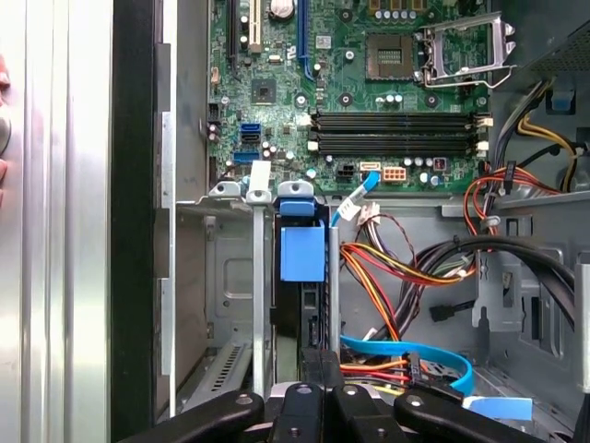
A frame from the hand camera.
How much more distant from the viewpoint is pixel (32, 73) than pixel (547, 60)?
7.3 cm

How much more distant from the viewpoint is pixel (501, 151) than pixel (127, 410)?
14.7 cm

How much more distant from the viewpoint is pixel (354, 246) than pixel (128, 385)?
11.5 cm

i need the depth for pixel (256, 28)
31.0 cm

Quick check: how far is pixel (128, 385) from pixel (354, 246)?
17.4 cm

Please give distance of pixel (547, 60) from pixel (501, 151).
7.3 cm

